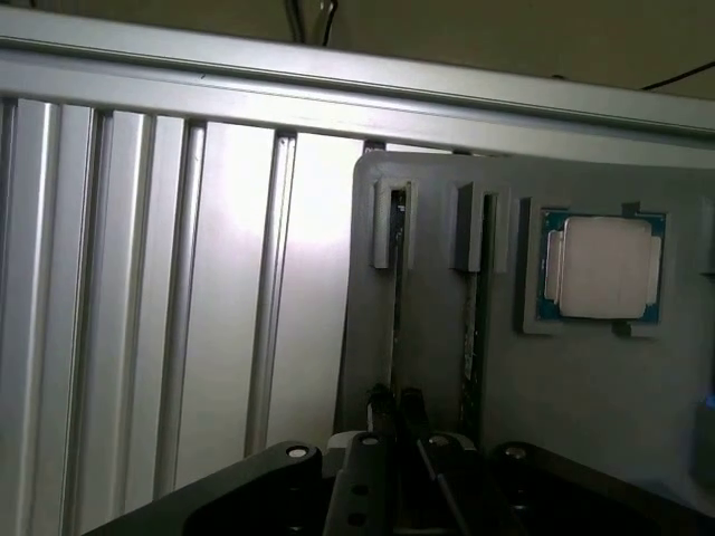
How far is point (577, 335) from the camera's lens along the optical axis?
0.19 m

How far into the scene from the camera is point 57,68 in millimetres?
185

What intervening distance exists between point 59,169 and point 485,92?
0.19m

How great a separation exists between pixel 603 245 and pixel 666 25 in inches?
49.52

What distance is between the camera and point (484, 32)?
1.04 m

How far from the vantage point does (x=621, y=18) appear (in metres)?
1.06

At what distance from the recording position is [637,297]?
0.592 ft

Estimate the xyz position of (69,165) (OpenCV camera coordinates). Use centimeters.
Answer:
(-12.4, -4.6, 18.8)

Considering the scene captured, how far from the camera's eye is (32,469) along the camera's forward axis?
19.3 cm

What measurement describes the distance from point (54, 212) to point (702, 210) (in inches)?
11.19

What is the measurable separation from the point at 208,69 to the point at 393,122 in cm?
8.3

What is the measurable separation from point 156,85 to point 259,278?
0.307 ft

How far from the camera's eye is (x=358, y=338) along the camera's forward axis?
18.7cm

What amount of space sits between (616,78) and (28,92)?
1237mm

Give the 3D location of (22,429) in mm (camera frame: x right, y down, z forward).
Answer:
(-147, 69, 191)

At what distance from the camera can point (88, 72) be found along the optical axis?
0.19 metres

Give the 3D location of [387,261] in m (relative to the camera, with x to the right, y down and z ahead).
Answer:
(0.012, -0.004, 0.167)

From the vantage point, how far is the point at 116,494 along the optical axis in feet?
0.64
